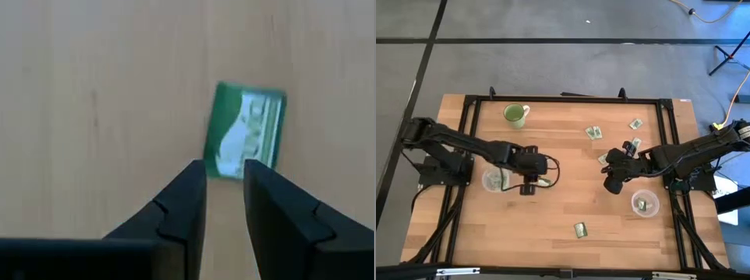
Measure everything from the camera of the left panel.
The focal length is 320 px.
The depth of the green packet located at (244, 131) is 17.6 centimeters.
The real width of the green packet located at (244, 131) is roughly 3.9 centimeters.
